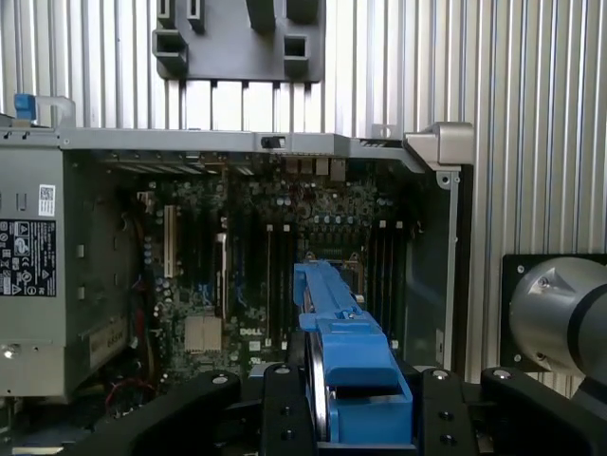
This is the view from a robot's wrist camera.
Query: how far apart pixel (477, 369) and pixel (528, 320)
[mm] Number only.
Result: 96
Query: depth from camera for pixel (534, 184)
[mm] Number only.
Result: 495
Query: Pixel (477, 369) — depth (mm)? Number only.
Result: 506
Query: I need to know which of pixel (392, 370) and pixel (528, 320) is farther from the camera.
Result: pixel (528, 320)
Query: What's the range from the camera to pixel (120, 224) (mm)? Number only.
Result: 412
